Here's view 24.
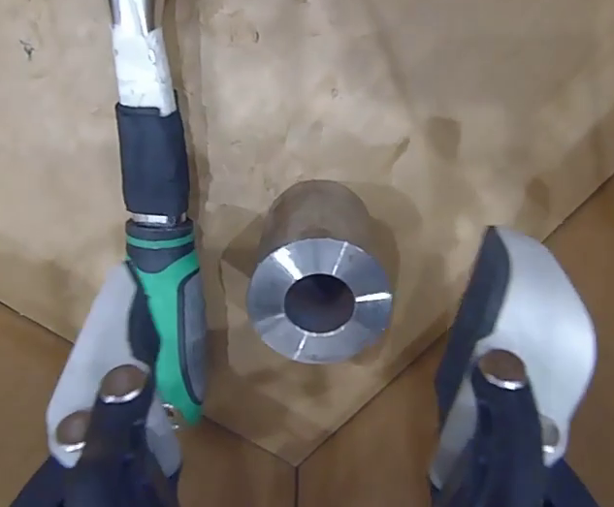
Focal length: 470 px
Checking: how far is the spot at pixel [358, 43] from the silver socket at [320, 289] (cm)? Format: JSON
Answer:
{"estimate_cm": 7.6}
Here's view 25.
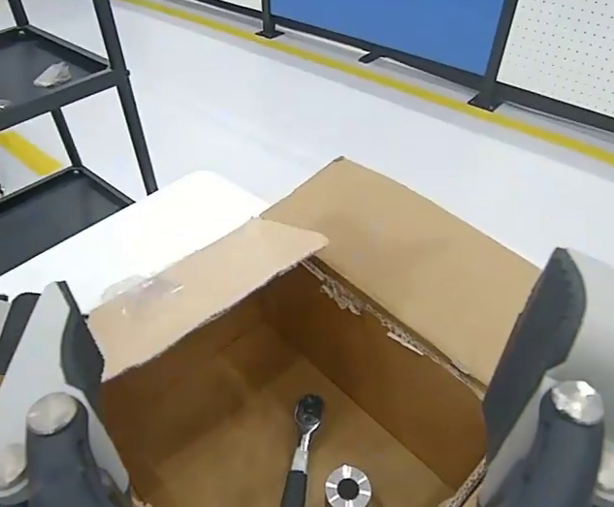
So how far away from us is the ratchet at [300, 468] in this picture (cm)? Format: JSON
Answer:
{"estimate_cm": 44.3}
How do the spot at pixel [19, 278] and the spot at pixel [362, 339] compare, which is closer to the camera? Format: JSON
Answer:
{"estimate": "spot at pixel [362, 339]"}
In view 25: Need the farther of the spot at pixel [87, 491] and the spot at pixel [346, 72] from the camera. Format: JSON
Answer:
{"estimate": "spot at pixel [346, 72]"}
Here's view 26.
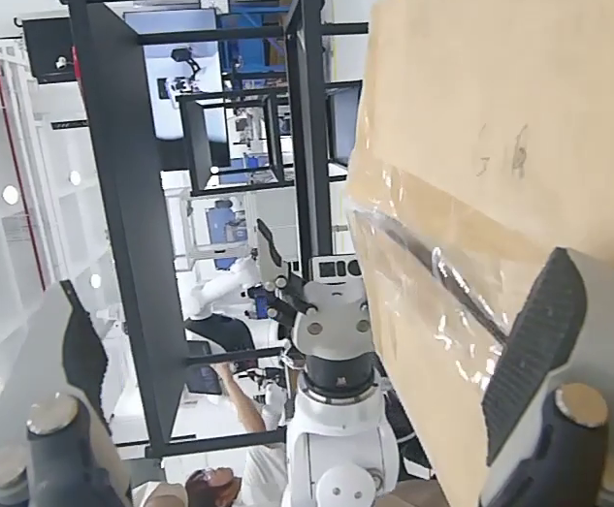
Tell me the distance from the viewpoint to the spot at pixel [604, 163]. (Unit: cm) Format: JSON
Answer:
{"estimate_cm": 9.1}
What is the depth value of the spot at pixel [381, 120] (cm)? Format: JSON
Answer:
{"estimate_cm": 23.8}
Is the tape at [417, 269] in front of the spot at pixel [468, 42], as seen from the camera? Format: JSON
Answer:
{"estimate": false}
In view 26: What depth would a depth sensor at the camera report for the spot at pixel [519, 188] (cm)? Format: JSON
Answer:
{"estimate_cm": 12.1}
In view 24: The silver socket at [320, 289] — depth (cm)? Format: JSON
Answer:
{"estimate_cm": 13.1}
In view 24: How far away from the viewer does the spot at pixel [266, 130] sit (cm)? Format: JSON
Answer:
{"estimate_cm": 15.4}
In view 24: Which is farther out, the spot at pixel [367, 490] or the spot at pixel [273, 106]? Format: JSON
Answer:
{"estimate": "spot at pixel [367, 490]"}
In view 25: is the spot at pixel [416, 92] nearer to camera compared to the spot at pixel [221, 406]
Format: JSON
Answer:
{"estimate": false}
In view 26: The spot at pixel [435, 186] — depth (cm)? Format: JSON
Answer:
{"estimate_cm": 17.5}
